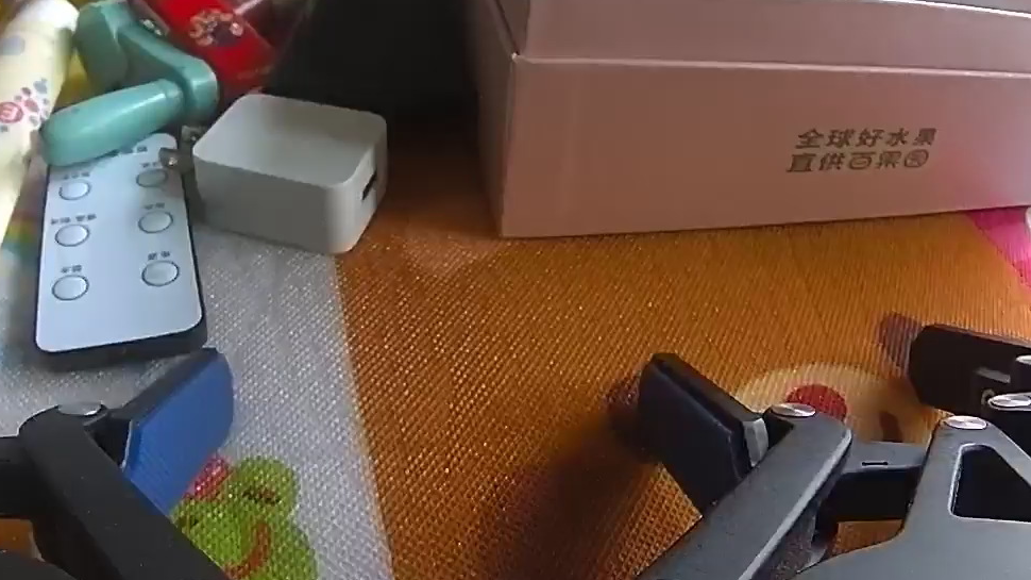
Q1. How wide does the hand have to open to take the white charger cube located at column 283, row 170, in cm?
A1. 4.9

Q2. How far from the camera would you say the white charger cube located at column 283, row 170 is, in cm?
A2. 18.8

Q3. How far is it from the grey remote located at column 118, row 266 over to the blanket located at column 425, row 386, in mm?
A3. 78

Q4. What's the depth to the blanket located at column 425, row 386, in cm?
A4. 16.4

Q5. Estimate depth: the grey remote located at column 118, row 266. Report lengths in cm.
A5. 17.9

